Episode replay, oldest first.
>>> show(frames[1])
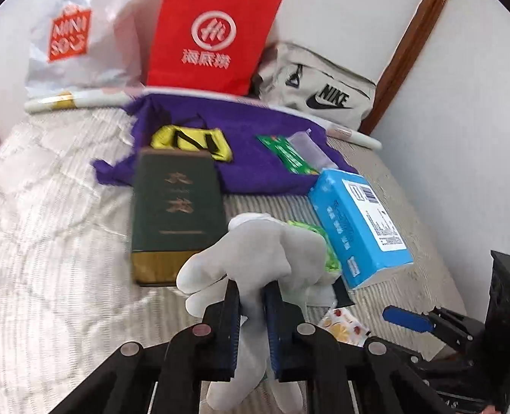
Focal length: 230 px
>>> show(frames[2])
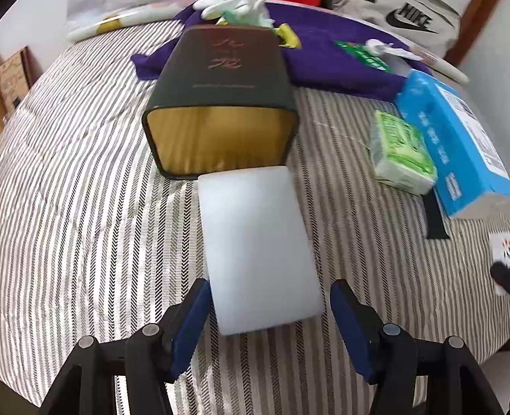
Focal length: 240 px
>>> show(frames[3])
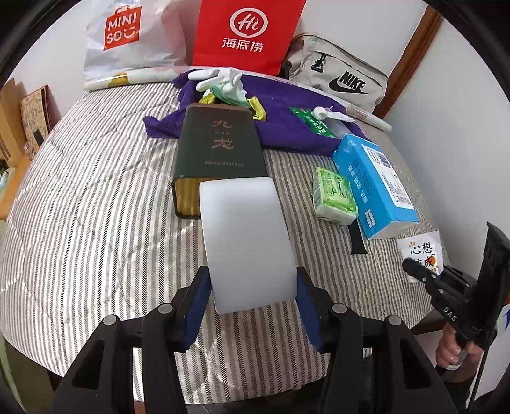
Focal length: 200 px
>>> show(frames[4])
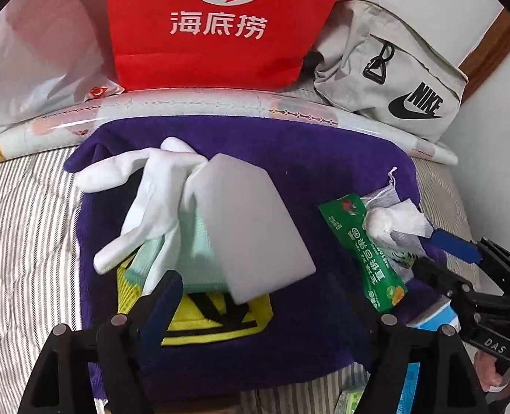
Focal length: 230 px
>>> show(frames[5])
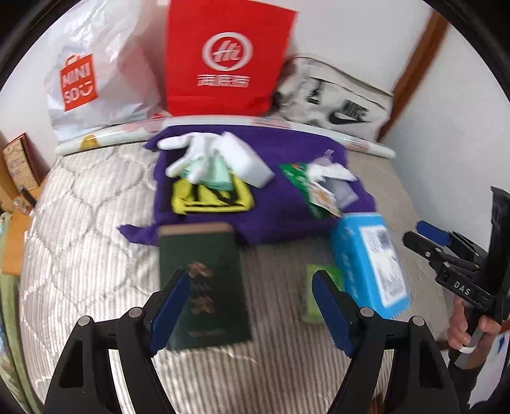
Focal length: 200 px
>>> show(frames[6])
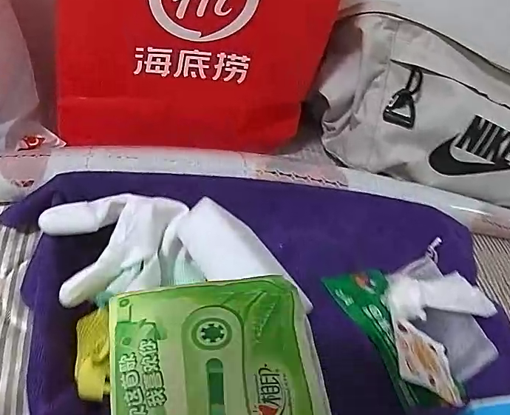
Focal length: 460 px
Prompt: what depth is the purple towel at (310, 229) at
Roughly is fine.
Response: Around 373 millimeters.

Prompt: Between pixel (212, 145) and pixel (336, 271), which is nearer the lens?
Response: Pixel (336, 271) is nearer the lens.

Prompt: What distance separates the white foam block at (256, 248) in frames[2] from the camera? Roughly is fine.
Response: The depth is 110 millimeters.

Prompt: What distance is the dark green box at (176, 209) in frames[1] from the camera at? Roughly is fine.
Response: Close to 173 millimeters.

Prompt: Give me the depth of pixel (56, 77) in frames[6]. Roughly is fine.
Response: Estimated at 378 millimeters.

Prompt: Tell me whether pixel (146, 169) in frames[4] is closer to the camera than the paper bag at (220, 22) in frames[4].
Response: Yes.

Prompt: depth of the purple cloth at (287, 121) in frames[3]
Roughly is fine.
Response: The purple cloth at (287, 121) in frames[3] sits about 312 millimeters away.

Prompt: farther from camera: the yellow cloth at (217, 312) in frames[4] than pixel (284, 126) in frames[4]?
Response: No.

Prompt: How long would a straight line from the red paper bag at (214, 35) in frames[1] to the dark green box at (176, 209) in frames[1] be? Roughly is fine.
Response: Around 395 millimeters, point to point.

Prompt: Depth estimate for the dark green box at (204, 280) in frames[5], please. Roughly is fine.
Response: Close to 165 millimeters.

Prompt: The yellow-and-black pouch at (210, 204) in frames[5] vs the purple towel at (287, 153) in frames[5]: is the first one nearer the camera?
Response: Yes.

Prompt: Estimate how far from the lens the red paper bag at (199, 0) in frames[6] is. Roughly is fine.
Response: 340 millimeters.

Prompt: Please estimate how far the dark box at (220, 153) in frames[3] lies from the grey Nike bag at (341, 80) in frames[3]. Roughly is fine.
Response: I'd say 482 millimeters.

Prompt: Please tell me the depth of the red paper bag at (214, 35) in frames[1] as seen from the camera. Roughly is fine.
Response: 364 millimeters.

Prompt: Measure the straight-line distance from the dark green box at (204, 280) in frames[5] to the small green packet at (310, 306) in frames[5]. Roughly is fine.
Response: Roughly 129 millimeters.

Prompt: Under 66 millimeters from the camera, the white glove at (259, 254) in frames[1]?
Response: No.

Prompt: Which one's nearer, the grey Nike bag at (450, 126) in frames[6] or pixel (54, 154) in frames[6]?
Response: Closer: pixel (54, 154) in frames[6]

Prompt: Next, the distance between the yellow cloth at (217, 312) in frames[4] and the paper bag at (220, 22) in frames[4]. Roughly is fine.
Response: My estimate is 255 millimeters.

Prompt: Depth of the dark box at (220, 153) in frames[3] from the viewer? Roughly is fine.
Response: 155 millimeters or so.

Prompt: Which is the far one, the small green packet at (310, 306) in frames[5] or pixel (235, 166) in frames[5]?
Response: Pixel (235, 166) in frames[5] is deeper.

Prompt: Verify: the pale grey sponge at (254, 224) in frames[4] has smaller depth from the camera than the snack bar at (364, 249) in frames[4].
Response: Yes.

